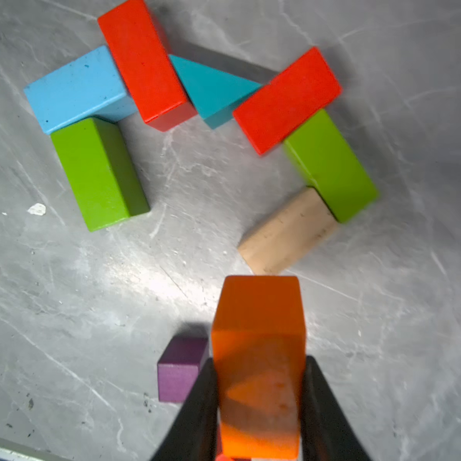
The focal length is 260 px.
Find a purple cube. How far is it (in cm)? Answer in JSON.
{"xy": [180, 362], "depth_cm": 18.2}
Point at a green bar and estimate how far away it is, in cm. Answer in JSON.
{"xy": [91, 146], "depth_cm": 16.3}
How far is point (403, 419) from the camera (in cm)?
21.0
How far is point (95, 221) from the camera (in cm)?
17.0
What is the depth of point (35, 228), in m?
0.201
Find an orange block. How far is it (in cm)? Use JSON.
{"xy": [257, 335], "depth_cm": 7.9}
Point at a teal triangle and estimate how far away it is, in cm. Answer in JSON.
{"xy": [216, 90], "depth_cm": 15.4}
